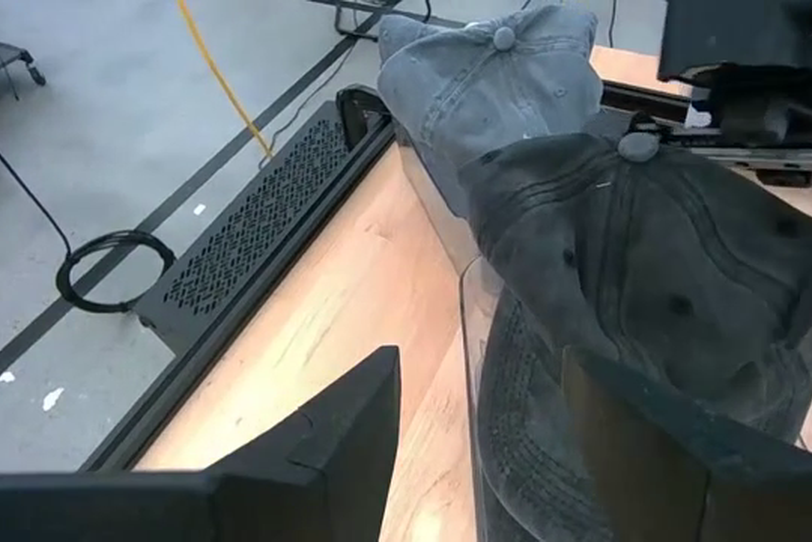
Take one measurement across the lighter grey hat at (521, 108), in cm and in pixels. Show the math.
Actual span: about 15.3 cm
Edges: (397, 118), (599, 102)
Span in pixels = sqrt((599 - 397)^2 + (118 - 102)^2) = 203 px
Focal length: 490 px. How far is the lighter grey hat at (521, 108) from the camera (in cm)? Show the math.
Distance = focal length * actual span / span in pixels = 490 * 15.3 / 203 = 36.9 cm
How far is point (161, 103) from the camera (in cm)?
215.7
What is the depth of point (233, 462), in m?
0.059
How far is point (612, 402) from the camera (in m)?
0.080
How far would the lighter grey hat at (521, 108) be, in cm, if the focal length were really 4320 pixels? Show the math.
Distance = focal length * actual span / span in pixels = 4320 * 15.3 / 203 = 325.6 cm
